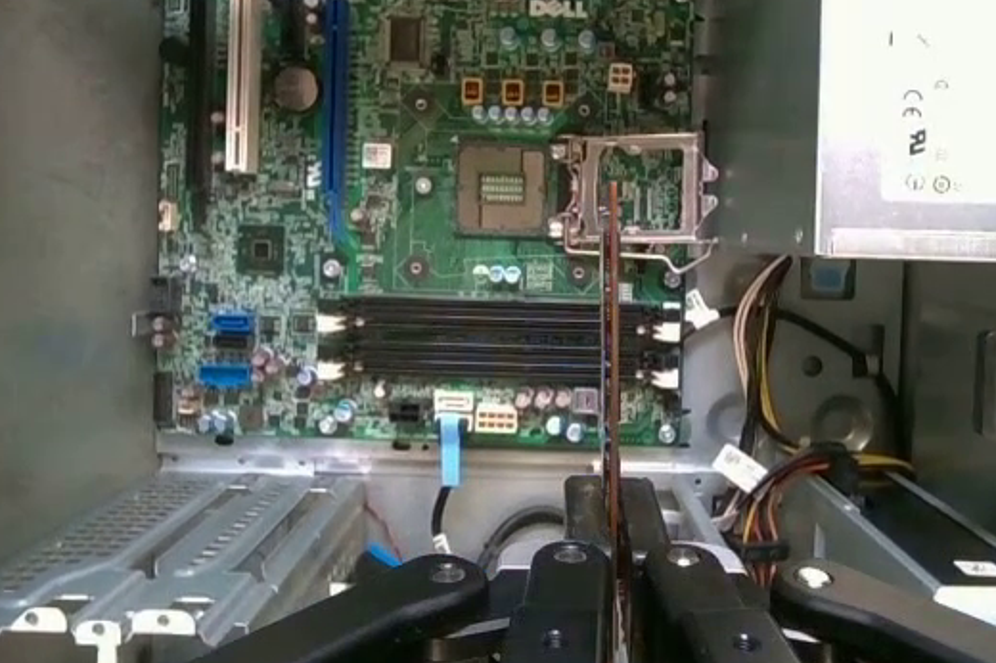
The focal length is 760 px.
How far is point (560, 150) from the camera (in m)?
0.35
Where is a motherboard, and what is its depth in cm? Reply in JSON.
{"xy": [399, 119], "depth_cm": 34.9}
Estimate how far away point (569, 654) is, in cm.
8.5
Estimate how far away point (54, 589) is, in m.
0.23
